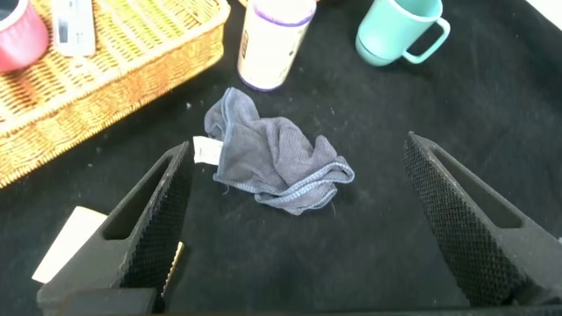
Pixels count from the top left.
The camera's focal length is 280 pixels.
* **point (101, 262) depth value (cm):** 6.5
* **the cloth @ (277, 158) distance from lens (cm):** 27.2
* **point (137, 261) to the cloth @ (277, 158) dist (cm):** 20.8
